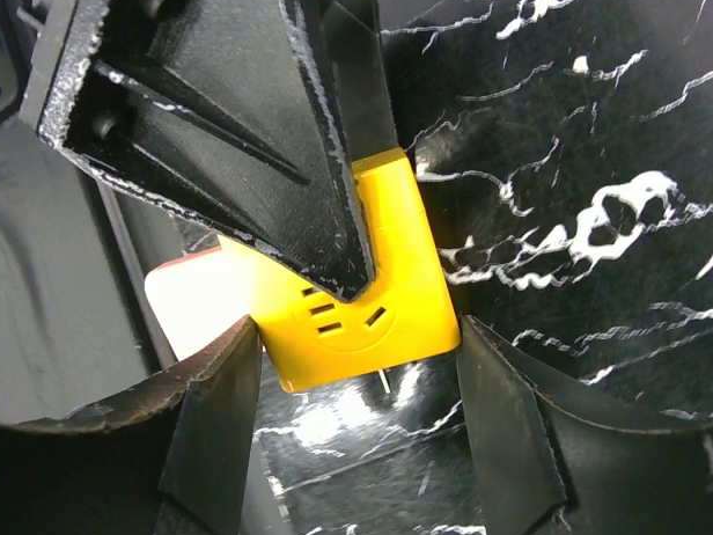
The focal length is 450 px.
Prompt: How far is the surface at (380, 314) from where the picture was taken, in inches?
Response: It's 5.2 inches away.

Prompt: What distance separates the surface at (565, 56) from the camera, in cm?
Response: The camera is 17.9 centimeters from the surface at (565, 56).

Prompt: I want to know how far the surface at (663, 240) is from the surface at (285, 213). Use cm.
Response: Approximately 14.3 centimeters.

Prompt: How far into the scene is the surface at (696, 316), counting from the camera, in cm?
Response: The surface at (696, 316) sits about 16.2 centimeters away.

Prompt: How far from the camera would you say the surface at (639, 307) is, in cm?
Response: Roughly 16.7 centimeters.

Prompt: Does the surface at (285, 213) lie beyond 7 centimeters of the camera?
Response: yes

